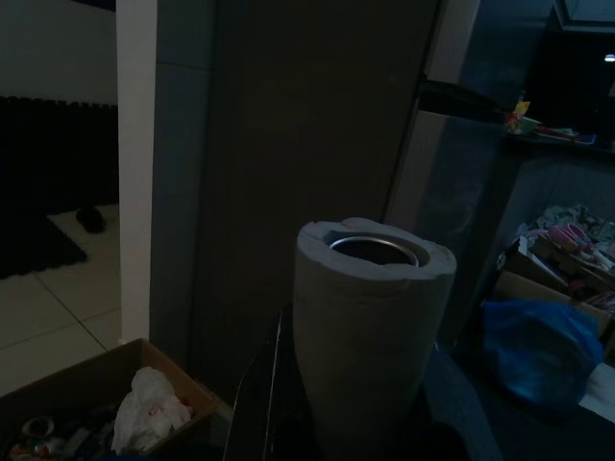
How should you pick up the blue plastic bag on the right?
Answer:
Pinch a gathered fold of the plastic and lift slowly, since it may tear or have loose things inside.
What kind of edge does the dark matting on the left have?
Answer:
Its edge is jagged and toothed, like interlocking foam tiles.
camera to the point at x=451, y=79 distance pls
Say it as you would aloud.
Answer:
Fifty-eight centimetres.
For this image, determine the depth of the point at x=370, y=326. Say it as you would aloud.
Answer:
Six centimetres.
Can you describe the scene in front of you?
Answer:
I'm in a dimly lit, cluttered indoor space, with a pale, thick-walled cylindrical object standing upright in front of me. An open cardboard box of odds and ends, including a white plastic bag, is at the lower left, and a blue plastic bag sits on the right near a pile of mixed items. Beyond a pale wall edge on the left, there's a light tiled floor with dark matting.
